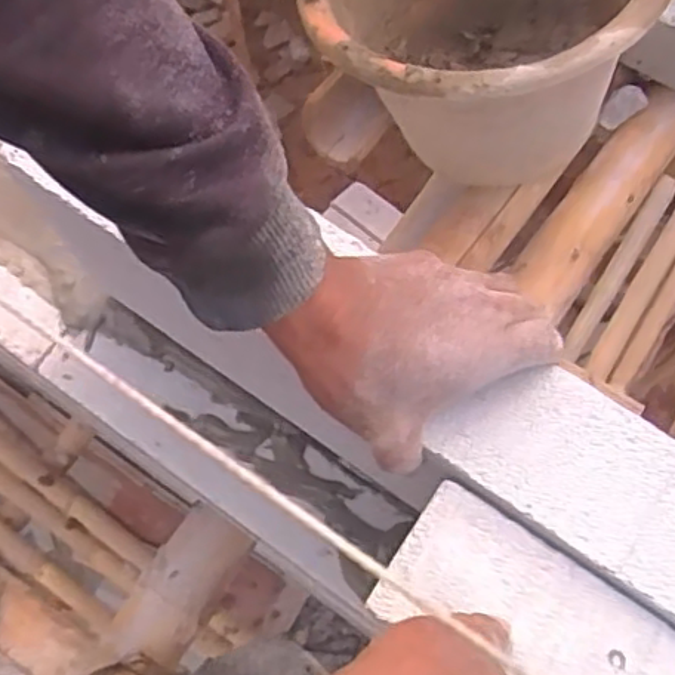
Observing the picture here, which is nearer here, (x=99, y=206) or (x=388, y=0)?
(x=99, y=206)

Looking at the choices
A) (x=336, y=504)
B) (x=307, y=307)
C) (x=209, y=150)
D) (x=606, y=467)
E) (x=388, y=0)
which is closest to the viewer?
(x=209, y=150)

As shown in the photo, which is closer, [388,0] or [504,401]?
[504,401]

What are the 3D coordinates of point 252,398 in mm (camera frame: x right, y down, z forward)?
(-63, 45, 622)

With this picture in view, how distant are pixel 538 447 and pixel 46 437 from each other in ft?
7.141

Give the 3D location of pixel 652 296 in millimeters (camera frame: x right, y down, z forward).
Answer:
(928, -122, 2410)

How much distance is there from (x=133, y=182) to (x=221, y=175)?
31 millimetres

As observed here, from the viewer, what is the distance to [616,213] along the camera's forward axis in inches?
25.54

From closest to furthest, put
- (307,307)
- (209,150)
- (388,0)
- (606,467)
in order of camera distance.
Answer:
(209,150)
(307,307)
(606,467)
(388,0)

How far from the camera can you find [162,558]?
2.457 feet

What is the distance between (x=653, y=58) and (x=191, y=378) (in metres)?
0.450

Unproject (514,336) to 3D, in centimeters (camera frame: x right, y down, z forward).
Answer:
(8.2, -0.1, 38.2)

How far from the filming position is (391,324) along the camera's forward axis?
360 mm

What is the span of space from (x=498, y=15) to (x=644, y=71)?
0.133 meters

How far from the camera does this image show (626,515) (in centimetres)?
38.6

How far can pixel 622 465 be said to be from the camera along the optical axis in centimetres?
39.4

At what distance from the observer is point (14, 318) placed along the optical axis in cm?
66.3

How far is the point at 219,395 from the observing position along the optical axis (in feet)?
2.070

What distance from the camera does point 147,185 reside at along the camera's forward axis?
29.2 centimetres

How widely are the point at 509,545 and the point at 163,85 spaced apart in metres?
0.258

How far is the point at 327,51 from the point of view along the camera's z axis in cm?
54.5

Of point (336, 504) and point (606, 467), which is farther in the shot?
point (336, 504)

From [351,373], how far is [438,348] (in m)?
0.040
